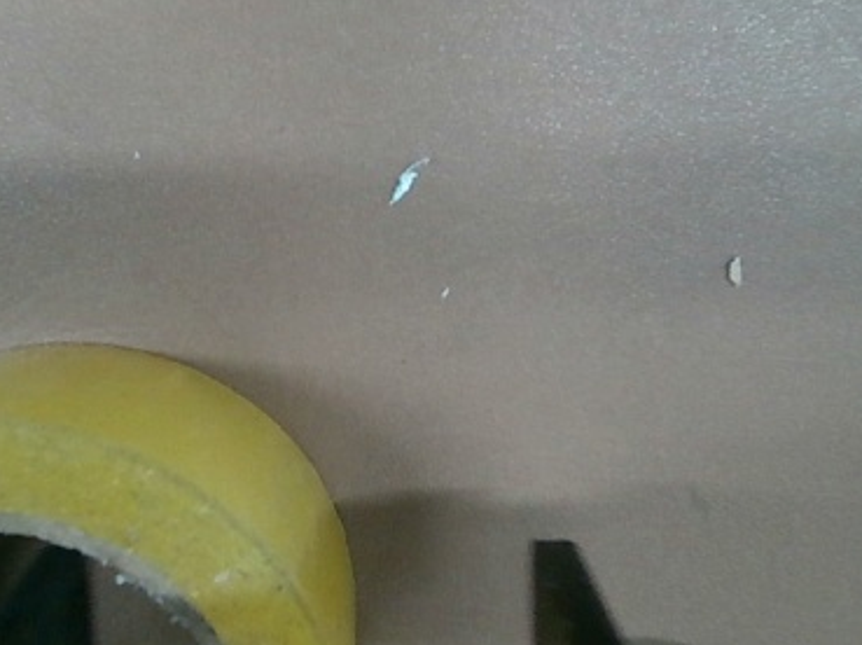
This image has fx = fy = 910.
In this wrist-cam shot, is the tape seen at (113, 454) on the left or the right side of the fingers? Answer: Horizontally, the tape seen at (113, 454) is offset from the gripper to the left.
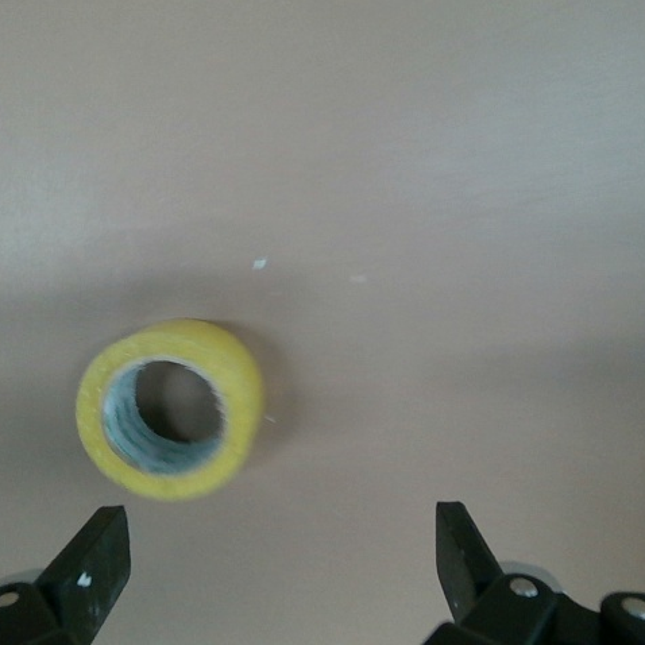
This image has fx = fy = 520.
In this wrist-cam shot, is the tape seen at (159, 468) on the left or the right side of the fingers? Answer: Horizontally, the tape seen at (159, 468) is offset from the gripper to the left.
